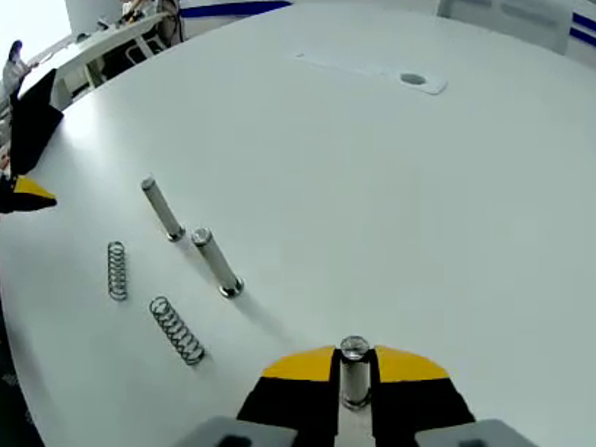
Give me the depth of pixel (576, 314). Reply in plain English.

14.3 cm, roughly.

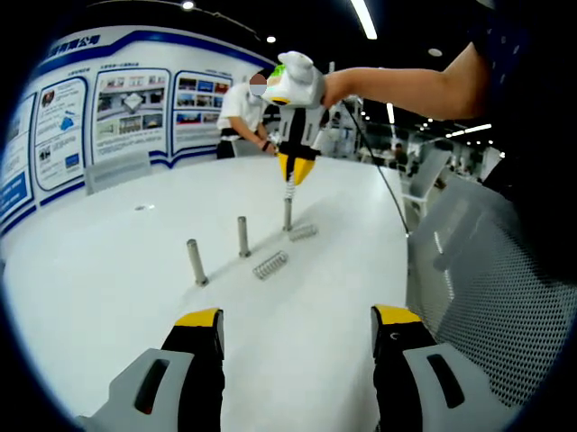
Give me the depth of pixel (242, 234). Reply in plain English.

24.4 cm, roughly.

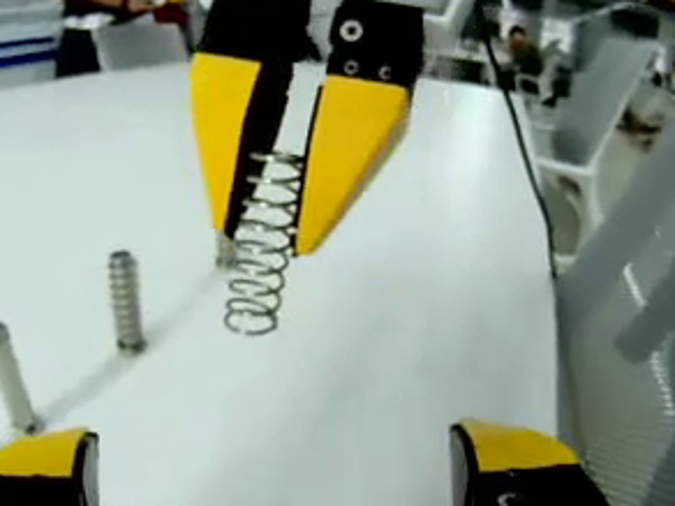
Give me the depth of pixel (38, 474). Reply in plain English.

7.7 cm, roughly.

